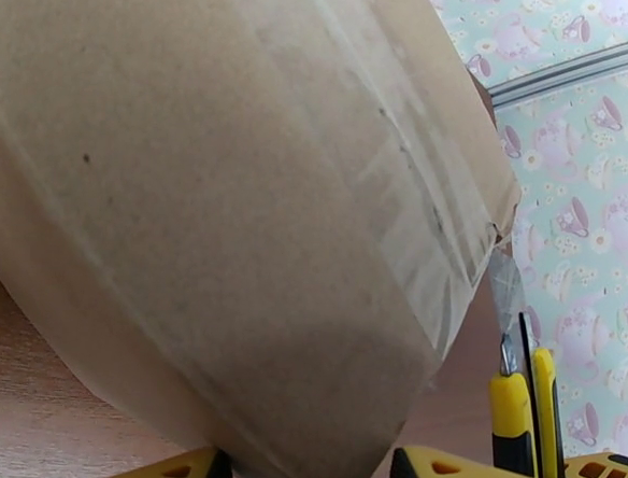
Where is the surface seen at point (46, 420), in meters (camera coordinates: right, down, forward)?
(-0.124, 0.084, 0.169)

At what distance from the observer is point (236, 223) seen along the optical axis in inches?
2.64

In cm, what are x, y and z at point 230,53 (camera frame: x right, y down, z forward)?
(-1.4, -3.0, 6.9)

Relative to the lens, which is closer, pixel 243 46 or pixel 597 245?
pixel 243 46

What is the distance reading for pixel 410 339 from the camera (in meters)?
0.09

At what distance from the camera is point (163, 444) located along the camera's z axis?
210 mm

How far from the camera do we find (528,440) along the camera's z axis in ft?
0.40

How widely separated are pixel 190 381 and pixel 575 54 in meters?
0.81

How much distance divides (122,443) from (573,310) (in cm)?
64.3

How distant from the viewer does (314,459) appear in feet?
0.24

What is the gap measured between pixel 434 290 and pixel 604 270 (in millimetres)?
640

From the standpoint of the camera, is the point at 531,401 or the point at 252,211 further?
the point at 531,401

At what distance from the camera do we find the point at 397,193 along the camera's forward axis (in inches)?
3.76

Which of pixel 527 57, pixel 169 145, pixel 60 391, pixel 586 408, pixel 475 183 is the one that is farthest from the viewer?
pixel 527 57

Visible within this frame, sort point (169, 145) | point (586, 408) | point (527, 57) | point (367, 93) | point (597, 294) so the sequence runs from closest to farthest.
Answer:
1. point (169, 145)
2. point (367, 93)
3. point (586, 408)
4. point (597, 294)
5. point (527, 57)

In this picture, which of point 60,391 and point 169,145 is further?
point 60,391

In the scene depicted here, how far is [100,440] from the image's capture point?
186mm

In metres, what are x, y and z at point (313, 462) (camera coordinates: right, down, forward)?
(0.000, 0.039, 0.073)

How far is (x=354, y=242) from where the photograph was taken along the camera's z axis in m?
0.08

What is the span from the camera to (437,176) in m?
0.11

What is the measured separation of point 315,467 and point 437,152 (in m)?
0.08

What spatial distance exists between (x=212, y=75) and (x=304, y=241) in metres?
0.03
